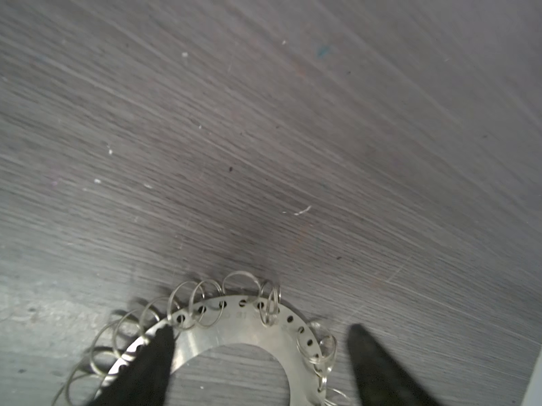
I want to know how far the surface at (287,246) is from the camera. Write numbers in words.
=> six inches
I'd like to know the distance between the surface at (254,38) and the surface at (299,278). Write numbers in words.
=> five inches
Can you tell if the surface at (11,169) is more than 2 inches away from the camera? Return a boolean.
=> true
